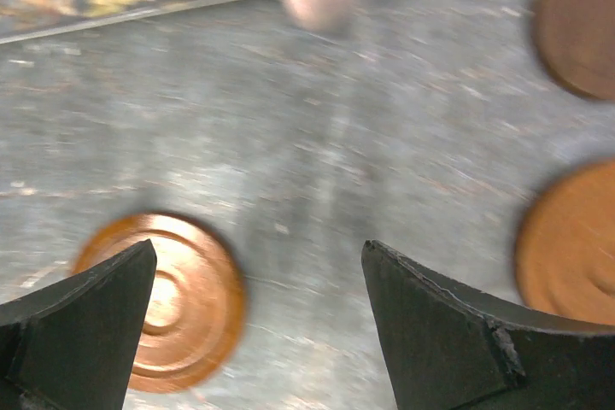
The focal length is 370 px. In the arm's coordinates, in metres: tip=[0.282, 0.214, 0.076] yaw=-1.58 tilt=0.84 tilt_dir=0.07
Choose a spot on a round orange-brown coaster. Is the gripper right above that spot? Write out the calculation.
Round orange-brown coaster: pixel (578, 26)
Where the gripper would land: (270, 229)
Gap right in the picture ≈ 0.160 m
Gap up in the picture ≈ 0.106 m
Picture right, in the arm's axes = (cos(yaw), sin(yaw)) = (cos(-1.58), sin(-1.58)) = (-0.009, -1.000)
Picture up, in the arm's axes = (-sin(yaw), cos(yaw)) = (1.000, -0.009)
Move = gap right * picture right + gap up * picture up = 0.160 * (-0.009, -1.000) + 0.106 * (1.000, -0.009) = (0.105, -0.161) m
Goal = tip + move = (0.282, 0.214) + (0.105, -0.161) = (0.387, 0.053) m
Length of the move = sqrt(0.105^2 + (-0.161)^2) = 0.192 m
Lined up (within 0.02 m)? 0.192 >= 0.02, so no
